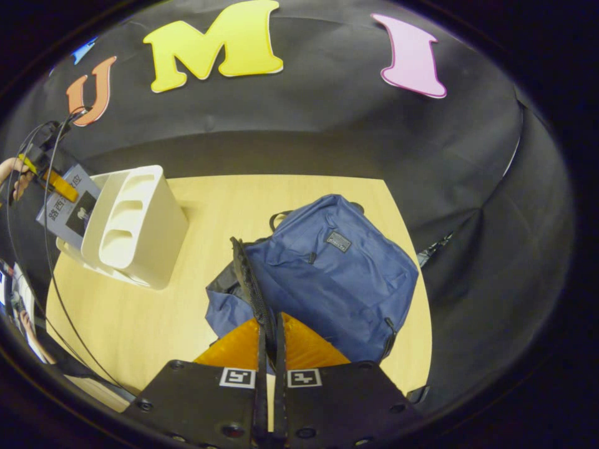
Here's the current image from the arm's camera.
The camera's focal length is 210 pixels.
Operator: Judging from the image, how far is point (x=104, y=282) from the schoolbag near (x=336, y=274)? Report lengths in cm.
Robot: ~58 centimeters.
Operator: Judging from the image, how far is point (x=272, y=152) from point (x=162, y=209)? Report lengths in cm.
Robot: ~33 centimeters.
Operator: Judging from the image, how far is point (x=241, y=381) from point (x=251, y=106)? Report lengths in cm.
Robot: ~54 centimeters.
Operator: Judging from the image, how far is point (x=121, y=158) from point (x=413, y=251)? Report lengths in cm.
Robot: ~95 centimeters.
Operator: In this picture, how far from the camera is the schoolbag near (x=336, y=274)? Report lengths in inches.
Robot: ~14 inches.
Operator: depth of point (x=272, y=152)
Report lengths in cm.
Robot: ~53 centimeters.
